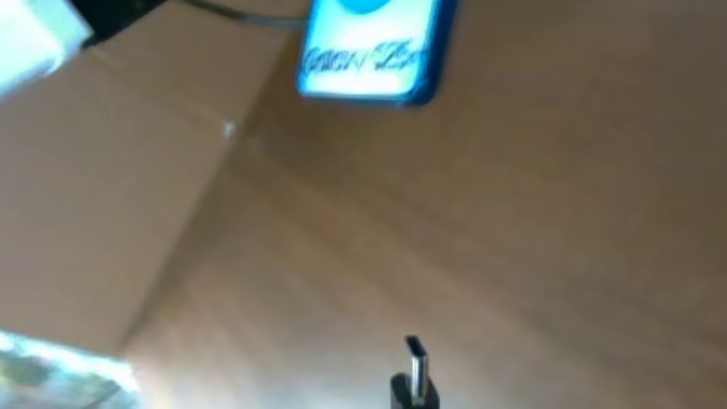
The camera is separated from the point at x=231, y=93 by 91.0 centimeters.
The camera's distance to the point at x=117, y=211 comes out to 88.7 centimeters.
Between the point at x=415, y=55 and the point at x=117, y=211, the distance is 80.8 centimeters.
Seen from the camera, the point at x=493, y=148 lies at a depth of 49.4 centimeters.
